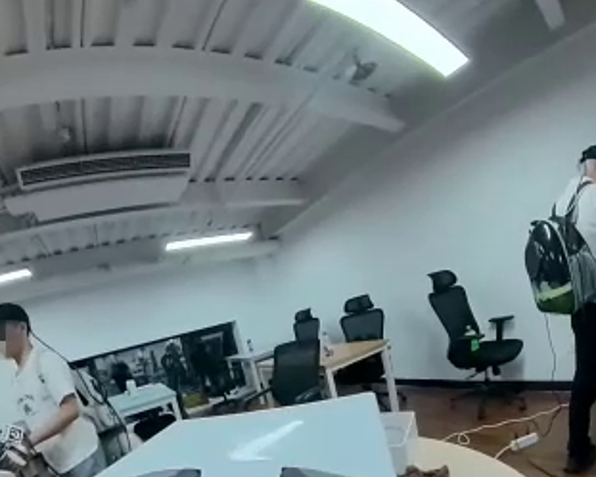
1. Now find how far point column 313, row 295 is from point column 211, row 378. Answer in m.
1.96
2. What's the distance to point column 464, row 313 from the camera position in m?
2.48
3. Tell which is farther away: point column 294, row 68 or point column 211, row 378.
point column 211, row 378
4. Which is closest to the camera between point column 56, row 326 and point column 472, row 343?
point column 472, row 343
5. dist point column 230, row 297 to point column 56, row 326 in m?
2.78
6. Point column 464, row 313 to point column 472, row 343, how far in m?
0.33
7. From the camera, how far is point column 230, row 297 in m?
4.68
